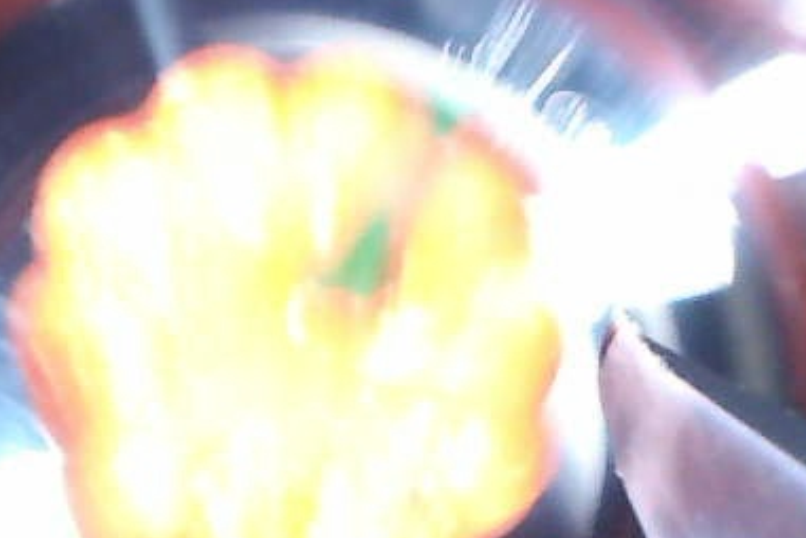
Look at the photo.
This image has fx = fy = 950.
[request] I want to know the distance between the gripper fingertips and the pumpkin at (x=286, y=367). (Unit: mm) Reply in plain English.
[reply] It's 16 millimeters.
